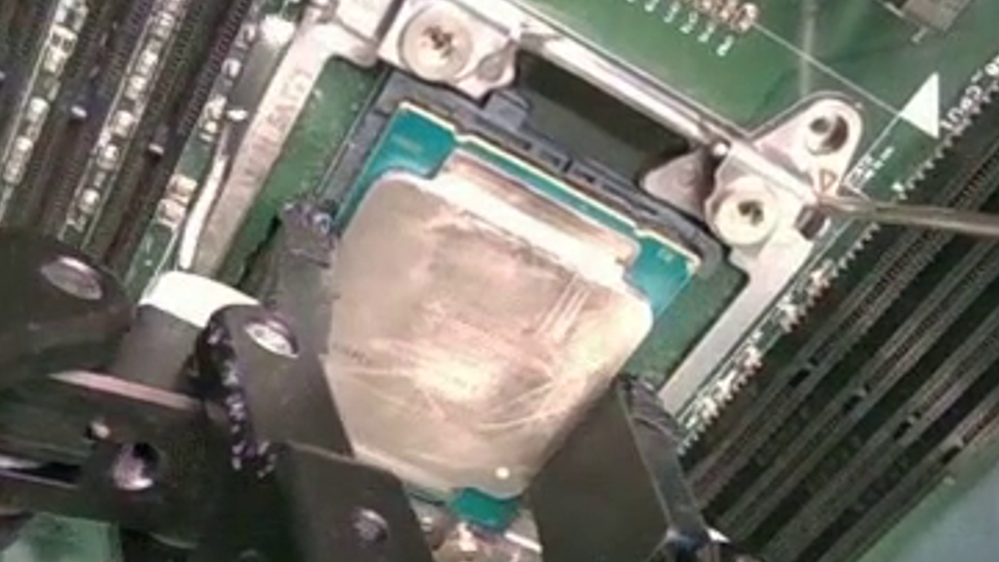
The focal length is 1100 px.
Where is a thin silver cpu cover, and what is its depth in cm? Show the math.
Position in the image: (488, 311)
Endpoints: (336, 269), (592, 395)
Apparent size = sqrt((592 - 336)^2 + (395 - 269)^2) = 285 px
Real size ≈ 3.9 cm
Depth = focal length * real size / apparent size = 1100 * 3.9 / 285 = 15.1 cm
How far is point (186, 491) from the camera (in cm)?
10.7
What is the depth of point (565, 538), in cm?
14.3
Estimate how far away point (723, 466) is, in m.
0.172
